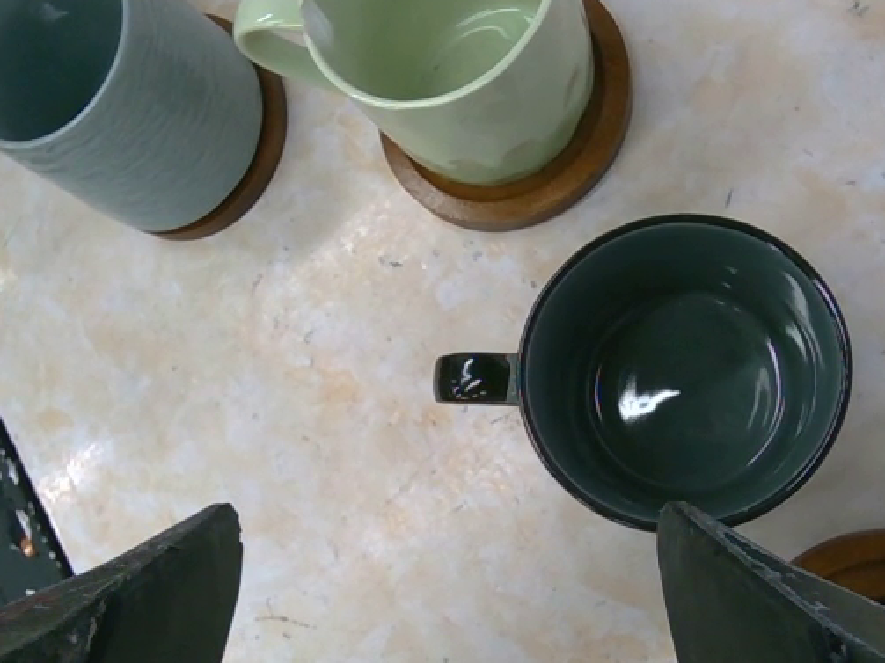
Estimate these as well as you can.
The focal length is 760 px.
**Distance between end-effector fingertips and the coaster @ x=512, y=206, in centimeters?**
Roughly 19.8 centimeters

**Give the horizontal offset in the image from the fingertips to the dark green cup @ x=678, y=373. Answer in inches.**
Right: 3.3 inches

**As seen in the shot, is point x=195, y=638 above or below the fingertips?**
Below

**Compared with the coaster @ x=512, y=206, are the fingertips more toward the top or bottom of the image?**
Bottom

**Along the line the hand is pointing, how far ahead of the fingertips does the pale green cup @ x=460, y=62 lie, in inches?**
Roughly 9.8 inches

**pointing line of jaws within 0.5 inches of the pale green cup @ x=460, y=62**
No

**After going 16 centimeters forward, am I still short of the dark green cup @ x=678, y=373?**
No

